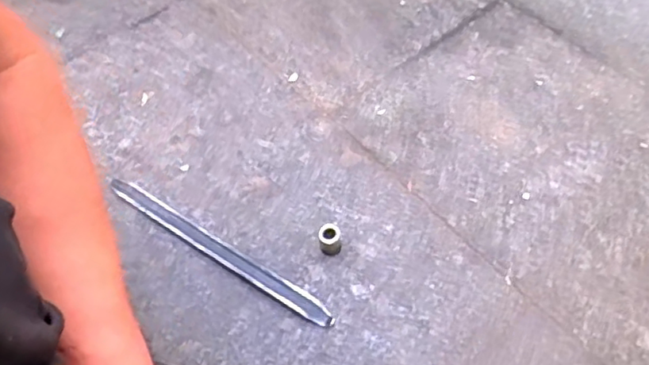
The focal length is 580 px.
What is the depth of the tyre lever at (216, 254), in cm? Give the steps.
Edge pixels: (111, 182), (333, 323)
Real size ~ 26.3 cm
Size in the image = sqrt((333 - 111)**2 + (323 - 182)**2) = 263 px
Distance = focal length * real size / size in the image = 580 * 26.3 / 263 = 58.0 cm
